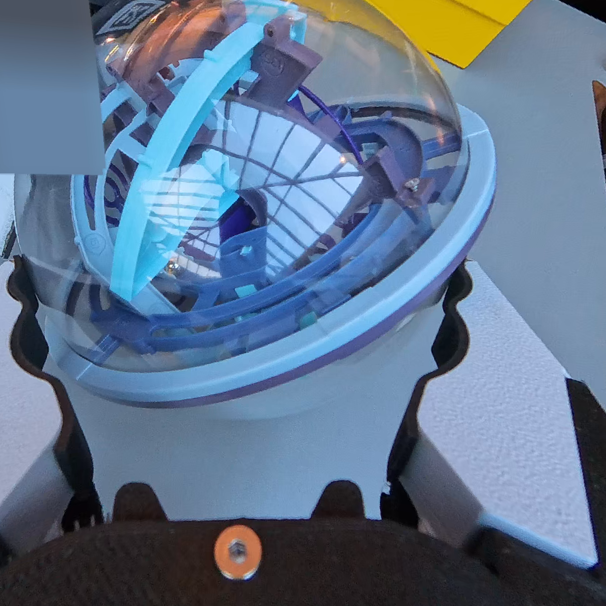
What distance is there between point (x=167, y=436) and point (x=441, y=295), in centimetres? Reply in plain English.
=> Between point (x=167, y=436) and point (x=441, y=295), the distance is 15 centimetres.
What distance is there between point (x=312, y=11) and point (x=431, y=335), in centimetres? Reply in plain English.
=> Between point (x=312, y=11) and point (x=431, y=335), the distance is 21 centimetres.
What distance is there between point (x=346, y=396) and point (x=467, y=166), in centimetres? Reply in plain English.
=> Between point (x=346, y=396) and point (x=467, y=166), the distance is 16 centimetres.
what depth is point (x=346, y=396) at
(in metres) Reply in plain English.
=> Relative to the camera, point (x=346, y=396) sits at a depth of 0.24 metres.
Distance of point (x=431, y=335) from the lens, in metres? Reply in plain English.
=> The distance from the camera to point (x=431, y=335) is 0.28 metres.
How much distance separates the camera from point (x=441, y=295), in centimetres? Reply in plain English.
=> The camera sees point (x=441, y=295) at a depth of 12 centimetres.
